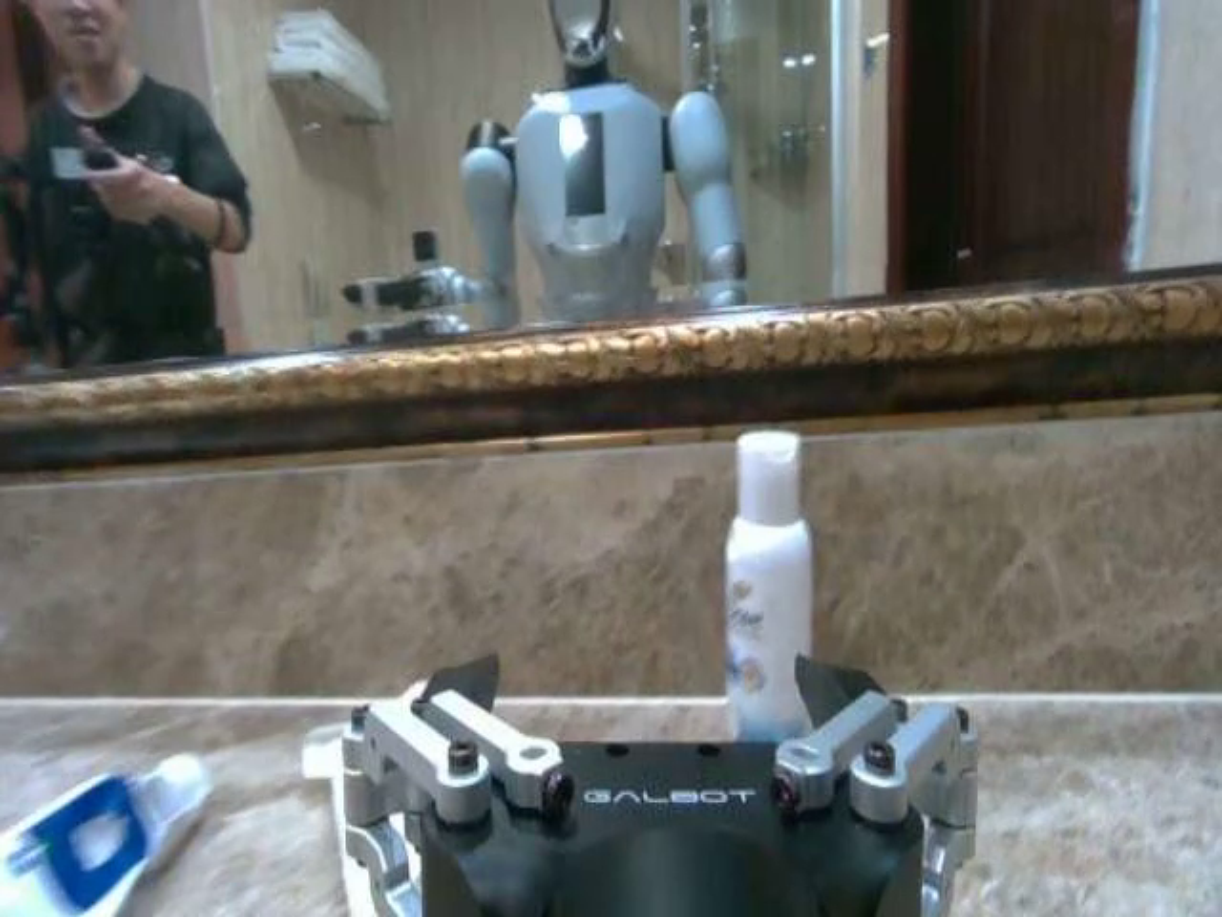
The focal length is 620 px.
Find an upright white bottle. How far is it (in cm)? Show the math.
Pixel: (768, 583)
Endpoints: (724, 585), (812, 585)
Size in the image = 812 - 724 = 88 px
Real size: about 3.9 cm
Distance from the camera = focal length * real size / size in the image = 620 * 3.9 / 88 = 27.5 cm
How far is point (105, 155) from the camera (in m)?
1.292
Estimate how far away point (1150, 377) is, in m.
0.327
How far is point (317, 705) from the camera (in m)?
0.425
